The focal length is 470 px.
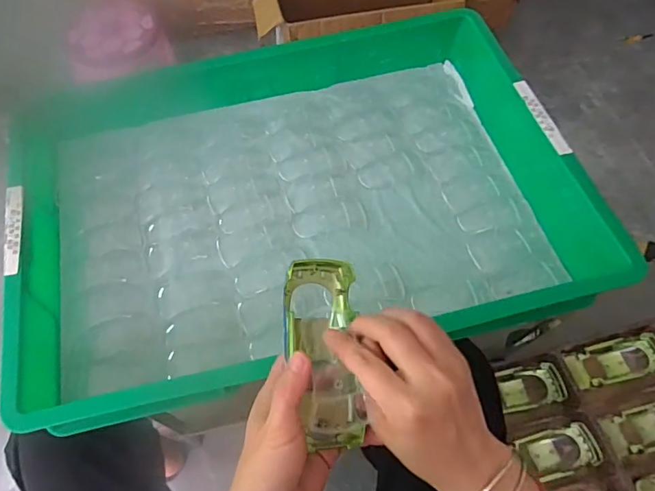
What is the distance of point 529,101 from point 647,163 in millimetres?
900

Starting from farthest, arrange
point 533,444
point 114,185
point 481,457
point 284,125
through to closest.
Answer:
point 533,444
point 284,125
point 114,185
point 481,457

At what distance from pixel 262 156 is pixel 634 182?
3.477 feet

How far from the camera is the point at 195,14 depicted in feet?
4.080

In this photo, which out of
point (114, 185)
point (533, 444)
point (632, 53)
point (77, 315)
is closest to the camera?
point (77, 315)

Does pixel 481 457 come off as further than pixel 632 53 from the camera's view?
No

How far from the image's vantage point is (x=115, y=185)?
1.734 ft

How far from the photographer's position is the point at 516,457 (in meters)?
0.327

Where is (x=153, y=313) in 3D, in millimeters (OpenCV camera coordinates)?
(-179, 70, 470)

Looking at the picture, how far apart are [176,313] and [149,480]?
0.205m

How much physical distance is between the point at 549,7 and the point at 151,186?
1477mm

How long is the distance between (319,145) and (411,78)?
6.30 inches

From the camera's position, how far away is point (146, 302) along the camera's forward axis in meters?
0.474

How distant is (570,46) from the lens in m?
1.459

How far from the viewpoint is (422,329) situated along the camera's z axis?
31.4 centimetres

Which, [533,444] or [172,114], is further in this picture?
[533,444]

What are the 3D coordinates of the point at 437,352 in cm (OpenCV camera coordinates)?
(6.7, 6.7, 30.8)

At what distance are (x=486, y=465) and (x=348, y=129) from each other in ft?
1.319

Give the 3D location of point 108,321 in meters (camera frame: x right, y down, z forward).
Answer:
(-0.221, 0.077, 0.455)

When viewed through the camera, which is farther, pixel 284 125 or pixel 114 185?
pixel 284 125

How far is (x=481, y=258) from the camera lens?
1.725 feet

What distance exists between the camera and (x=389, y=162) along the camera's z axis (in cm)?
56.9

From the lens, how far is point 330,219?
53.0 cm
